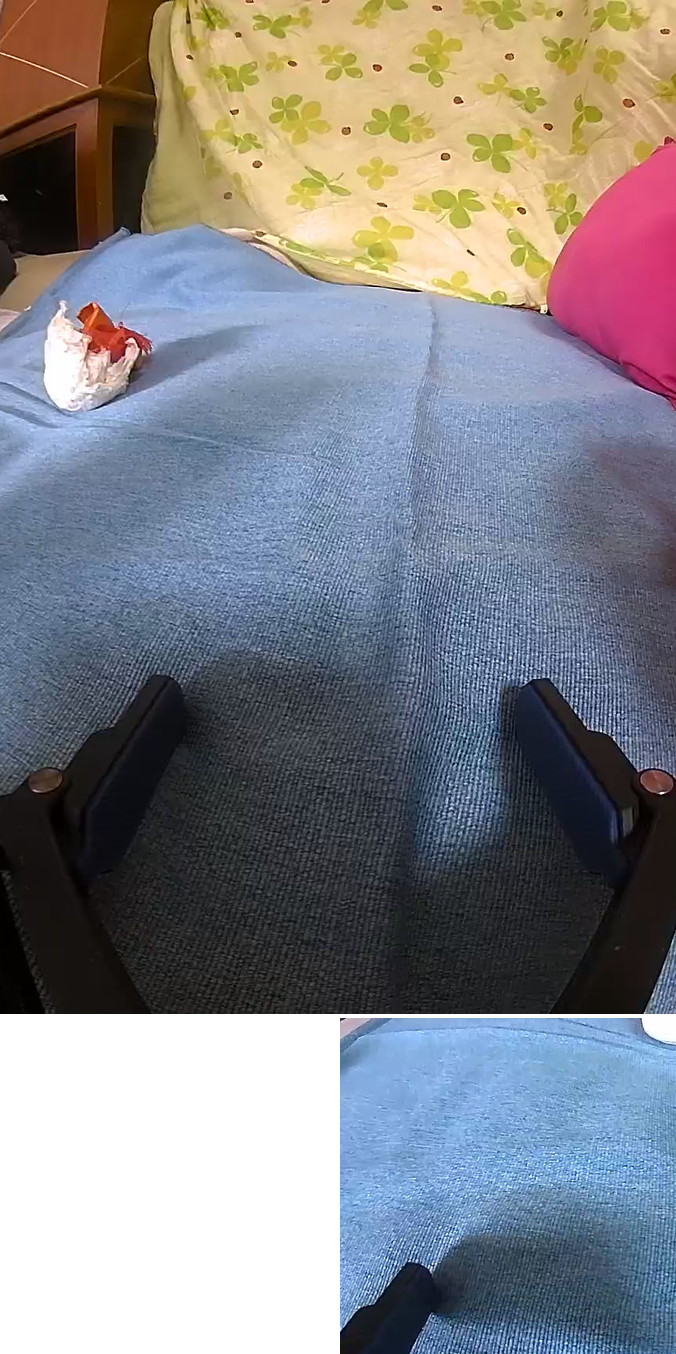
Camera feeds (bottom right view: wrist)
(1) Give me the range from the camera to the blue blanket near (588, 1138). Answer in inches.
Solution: The blue blanket near (588, 1138) sits about 5.9 in away.
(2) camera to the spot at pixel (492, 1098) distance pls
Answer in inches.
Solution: Roughly 7.4 in.
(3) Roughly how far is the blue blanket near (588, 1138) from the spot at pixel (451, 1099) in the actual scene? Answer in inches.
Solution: Roughly 3.3 in.
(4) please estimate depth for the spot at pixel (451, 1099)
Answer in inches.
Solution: The spot at pixel (451, 1099) sits about 7.7 in away.
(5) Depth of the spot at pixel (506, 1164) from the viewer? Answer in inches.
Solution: The depth is 5.9 in.
